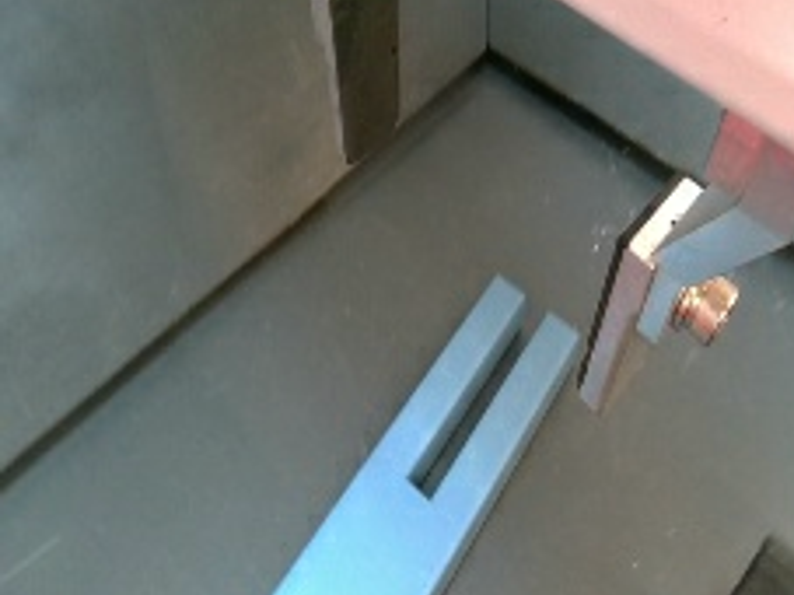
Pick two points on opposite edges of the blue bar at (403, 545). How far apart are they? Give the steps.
True size ≈ 4.0 cm
Opposite edges: (337, 508), (450, 572)
Size in pixels = √((450 - 337)² + (572 - 508)²) = 130 px
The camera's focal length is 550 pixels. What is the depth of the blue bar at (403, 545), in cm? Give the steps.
Depth = focal length × true size / size in pixels = 550 × 4.0 / 130 = 16.9 cm
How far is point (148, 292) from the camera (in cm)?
22.3
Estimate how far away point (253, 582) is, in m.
0.187
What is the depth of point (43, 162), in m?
0.203
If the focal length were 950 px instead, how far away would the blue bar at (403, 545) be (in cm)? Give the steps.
Depth = focal length × true size / size in pixels = 950 × 4.0 / 130 = 29.2 cm
